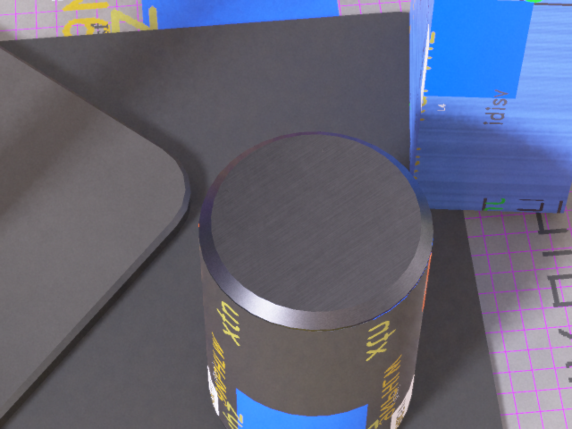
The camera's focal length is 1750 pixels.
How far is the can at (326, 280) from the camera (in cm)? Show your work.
True size ≈ 7.1 cm
Endpoints: (202, 280), (426, 280)
Size in the image = 426 − 202 = 224 px
Depth = focal length × true size / size in the image = 1750 × 7.1 / 224 = 55.5 cm
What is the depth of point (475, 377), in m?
0.641
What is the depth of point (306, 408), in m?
0.575
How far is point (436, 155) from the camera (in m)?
0.649
